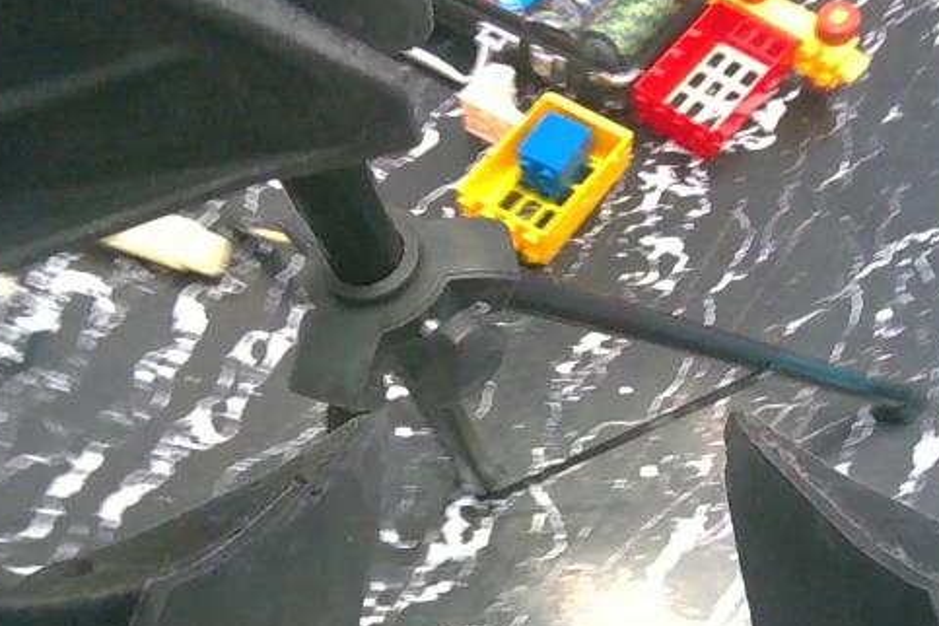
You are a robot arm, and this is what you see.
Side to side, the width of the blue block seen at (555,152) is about 4.0 cm.
